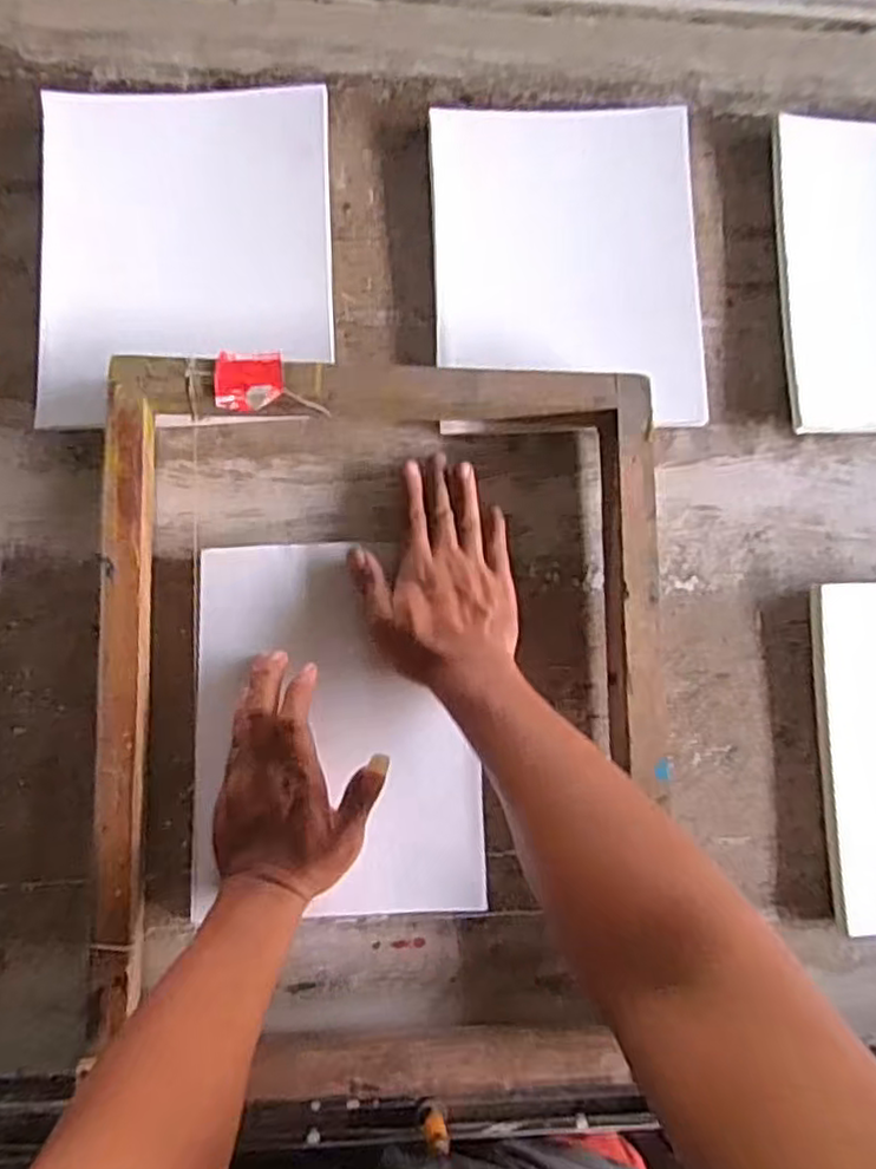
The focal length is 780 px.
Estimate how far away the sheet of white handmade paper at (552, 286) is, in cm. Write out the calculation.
Edges: (656, 106), (656, 428)
Physical span ≈ 26.5 cm
Span in the image = 428 - 106 = 322 px
Distance = focal length · physical span / span in the image = 780 · 26.5 / 322 = 64.2 cm
